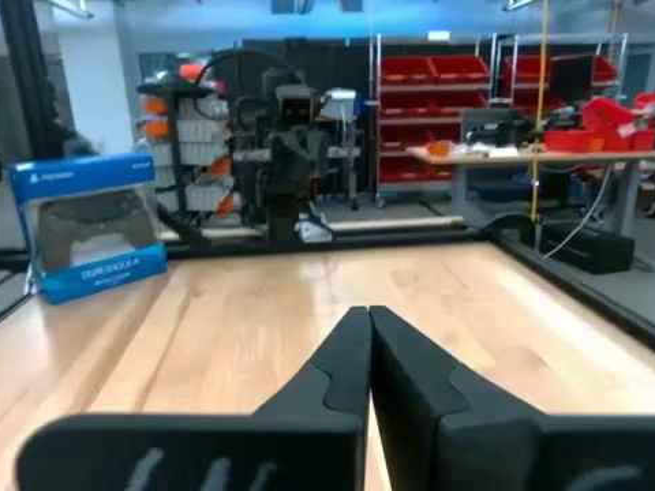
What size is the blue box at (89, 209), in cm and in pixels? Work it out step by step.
Physical size ≈ 18.1 cm
Endpoints: (78, 159), (107, 288)
Size in pixels = √((107 - 78)² + (288 - 159)²) = 132 px
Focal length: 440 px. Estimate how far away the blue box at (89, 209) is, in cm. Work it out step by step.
Distance = focal length · physical size / size in pixels = 440 · 18.1 / 132 = 60.3 cm
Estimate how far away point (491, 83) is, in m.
4.046
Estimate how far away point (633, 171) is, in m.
2.814
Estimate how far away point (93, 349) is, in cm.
47.0
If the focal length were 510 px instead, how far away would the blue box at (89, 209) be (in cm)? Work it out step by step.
Distance = focal length · physical size / size in pixels = 510 · 18.1 / 132 = 69.9 cm
